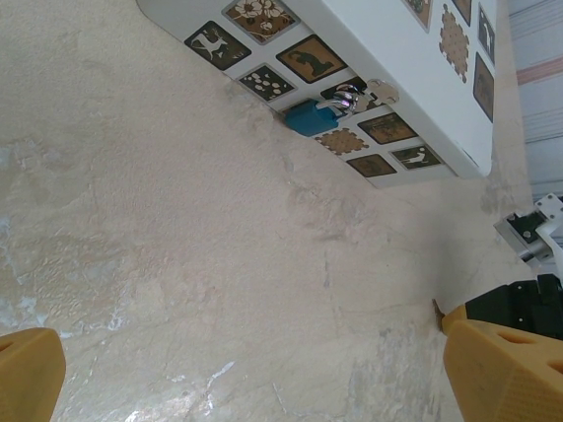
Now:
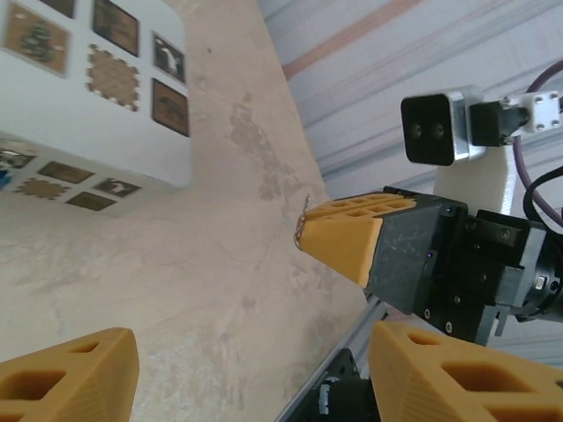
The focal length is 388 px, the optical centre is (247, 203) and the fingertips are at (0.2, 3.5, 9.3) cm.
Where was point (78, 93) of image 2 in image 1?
[433, 51]
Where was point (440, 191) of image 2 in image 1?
out of view
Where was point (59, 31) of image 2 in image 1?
out of view
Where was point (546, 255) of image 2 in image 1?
out of view
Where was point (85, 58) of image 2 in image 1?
[440, 17]
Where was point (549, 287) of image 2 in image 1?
out of view
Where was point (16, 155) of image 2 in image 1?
[369, 100]
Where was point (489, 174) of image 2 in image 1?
out of view
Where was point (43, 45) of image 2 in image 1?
out of view
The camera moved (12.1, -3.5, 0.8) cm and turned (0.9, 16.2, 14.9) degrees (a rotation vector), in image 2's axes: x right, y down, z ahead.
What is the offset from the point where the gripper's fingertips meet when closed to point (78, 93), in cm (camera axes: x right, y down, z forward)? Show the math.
In image 1: (433, 51)
Lens distortion: small
With the camera's turn undone = (433, 51) rotated by (-0.9, -16.2, -14.9) degrees = (272, 43)
Disparity in x = 272 - 78 = 194 px
Pixels from centre = 272 - 247 = 25 px
Depth = (focal length * move right - pixels from centre * move ahead) / disparity = (388 * 12.1 - 25 * 0.8) / 194 = (4694.8 - 20) / 194 = 4674.8 / 194 = 24.1 cm
Right of the camera = (x - centre x) * depth / focal length = (78 - 247) * 24.1 / 388 = -10.5 cm
Down from the camera = (y - centre y) * depth / focal length = (93 - 203) * 24.1 / 388 = -6.8 cm
Offset = (right, down, depth) - fingertips = (-10.5, -6.8, 24.1) - (0.2, 3.5, 9.3) = (-10.7, -10.3, 14.8) cm
Between the fingers? no
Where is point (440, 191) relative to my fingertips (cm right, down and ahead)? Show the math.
In image 1: out of view, so can't triangulate
Depth by eye ≈ 22.0 cm
Right of the camera = (x - centre x) * depth / focal length = (440 - 247) * 22.0 / 388 = 10.9 cm
Down from the camera = (y - centre y) * depth / focal length = (191 - 203) * 22.0 / 388 = -0.7 cm
Offset = (right, down, depth) - fingertips = (10.9, -0.7, 22.0) - (0.2, 3.5, 9.3) = (10.7, -4.2, 12.7) cm
Between the fingers? no
